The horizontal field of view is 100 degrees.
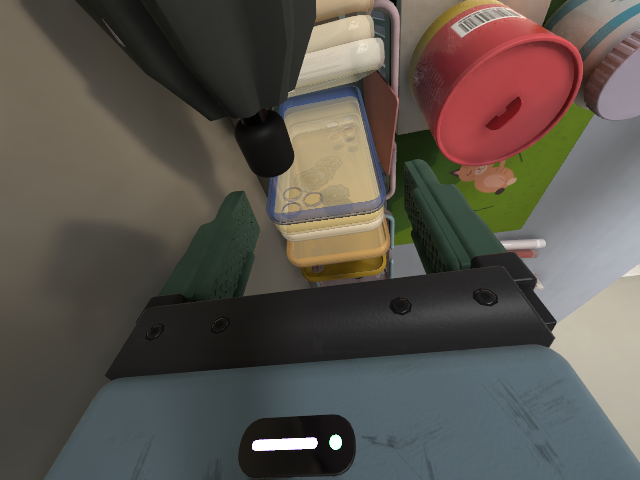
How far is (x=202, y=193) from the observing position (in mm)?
161

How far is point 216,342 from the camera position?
6.3cm

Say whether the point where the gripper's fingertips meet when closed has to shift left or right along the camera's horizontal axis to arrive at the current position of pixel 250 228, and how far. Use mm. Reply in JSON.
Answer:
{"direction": "left", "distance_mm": 42}

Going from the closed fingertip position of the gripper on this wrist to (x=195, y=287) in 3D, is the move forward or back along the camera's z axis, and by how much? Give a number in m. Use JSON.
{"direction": "back", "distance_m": 0.057}

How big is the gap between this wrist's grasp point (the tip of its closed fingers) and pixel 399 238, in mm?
299

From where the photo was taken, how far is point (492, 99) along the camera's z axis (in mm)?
164

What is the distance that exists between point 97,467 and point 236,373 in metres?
0.026

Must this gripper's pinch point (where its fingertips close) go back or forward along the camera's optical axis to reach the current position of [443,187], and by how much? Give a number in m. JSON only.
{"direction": "back", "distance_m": 0.041}

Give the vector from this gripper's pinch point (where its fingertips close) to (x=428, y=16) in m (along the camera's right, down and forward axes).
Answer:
(0.075, -0.137, 0.042)

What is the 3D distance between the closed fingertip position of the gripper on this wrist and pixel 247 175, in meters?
0.112

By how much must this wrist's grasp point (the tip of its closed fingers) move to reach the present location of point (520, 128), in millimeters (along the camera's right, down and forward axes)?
(130, -51, 28)

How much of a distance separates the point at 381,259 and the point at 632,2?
22.3 centimetres

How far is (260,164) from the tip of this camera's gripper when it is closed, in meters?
0.062

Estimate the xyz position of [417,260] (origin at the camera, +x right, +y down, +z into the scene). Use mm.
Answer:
(173, 36, 481)

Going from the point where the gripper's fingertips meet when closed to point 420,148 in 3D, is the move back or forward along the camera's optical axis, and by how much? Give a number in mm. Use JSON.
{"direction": "forward", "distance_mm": 145}

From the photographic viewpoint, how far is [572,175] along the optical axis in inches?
13.23

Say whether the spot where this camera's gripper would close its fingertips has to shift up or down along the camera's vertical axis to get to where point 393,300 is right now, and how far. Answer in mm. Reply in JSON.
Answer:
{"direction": "down", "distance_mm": 37}

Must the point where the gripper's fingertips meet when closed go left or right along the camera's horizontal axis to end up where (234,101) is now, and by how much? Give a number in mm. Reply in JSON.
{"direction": "left", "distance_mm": 26}

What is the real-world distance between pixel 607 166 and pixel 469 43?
31.0cm

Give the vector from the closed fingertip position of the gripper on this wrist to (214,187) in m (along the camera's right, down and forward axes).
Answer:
(-0.072, -0.011, 0.024)
